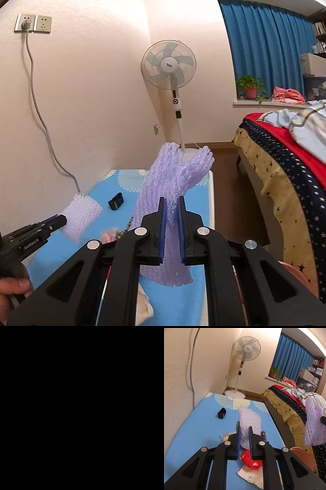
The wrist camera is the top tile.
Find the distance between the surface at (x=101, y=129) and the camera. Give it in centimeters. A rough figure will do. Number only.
67

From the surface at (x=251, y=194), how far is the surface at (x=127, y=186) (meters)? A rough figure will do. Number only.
0.80

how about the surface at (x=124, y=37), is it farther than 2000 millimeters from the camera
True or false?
false

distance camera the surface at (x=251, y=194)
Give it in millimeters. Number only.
890

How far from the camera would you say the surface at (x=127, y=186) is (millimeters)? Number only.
590

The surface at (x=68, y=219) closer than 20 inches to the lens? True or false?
true

